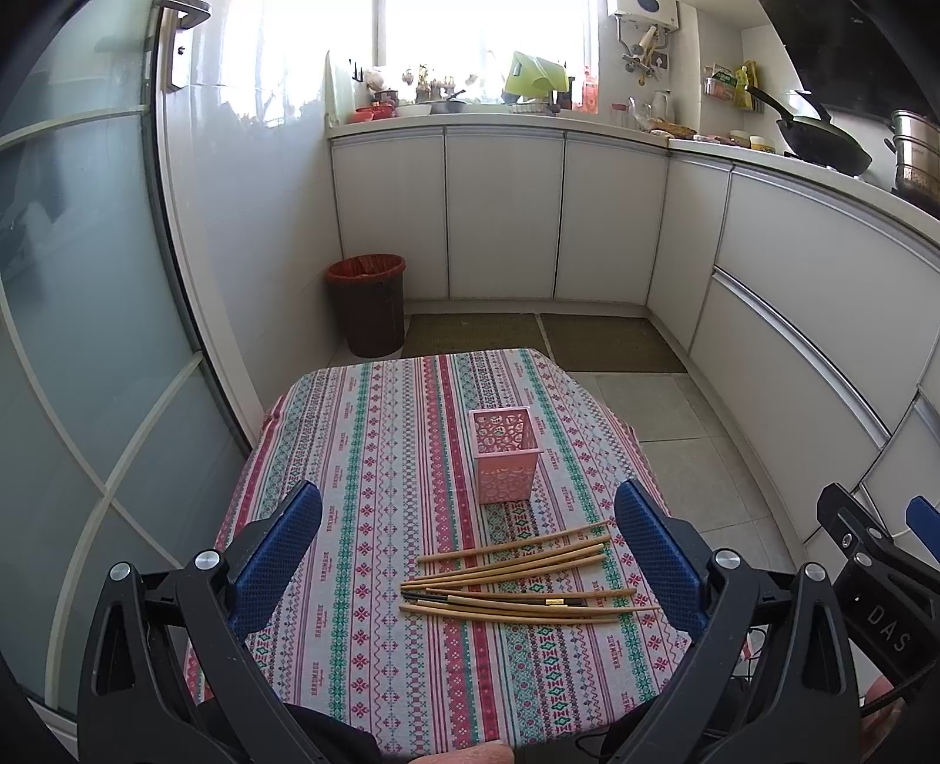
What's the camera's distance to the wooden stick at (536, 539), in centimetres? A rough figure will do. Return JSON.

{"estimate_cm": 40}

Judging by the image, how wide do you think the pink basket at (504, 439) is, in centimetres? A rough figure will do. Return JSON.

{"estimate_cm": 8}

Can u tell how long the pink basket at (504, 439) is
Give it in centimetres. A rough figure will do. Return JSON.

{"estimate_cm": 12}

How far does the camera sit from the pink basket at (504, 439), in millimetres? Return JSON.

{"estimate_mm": 460}

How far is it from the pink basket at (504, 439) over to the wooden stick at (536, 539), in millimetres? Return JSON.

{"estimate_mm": 135}

